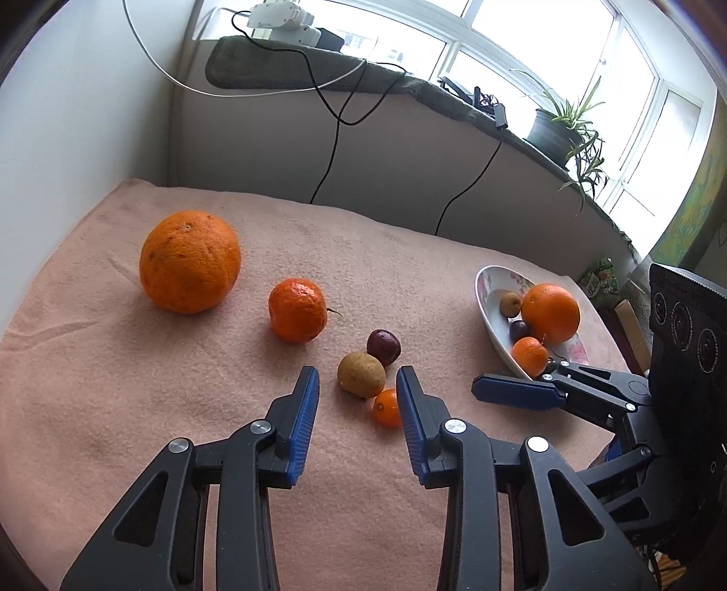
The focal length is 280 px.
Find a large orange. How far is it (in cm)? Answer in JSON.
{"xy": [190, 262], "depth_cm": 13.8}
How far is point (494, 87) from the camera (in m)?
0.894
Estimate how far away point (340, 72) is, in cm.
29.5
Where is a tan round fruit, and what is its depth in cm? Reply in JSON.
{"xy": [361, 375], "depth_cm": 15.6}
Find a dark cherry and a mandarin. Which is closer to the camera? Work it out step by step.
Dark cherry: pixel (384, 347), depth ≈ 18.1 cm
Mandarin: pixel (298, 310), depth ≈ 16.1 cm
Comparison: 16.1 < 18.1
Closer: mandarin
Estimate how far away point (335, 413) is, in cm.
15.4
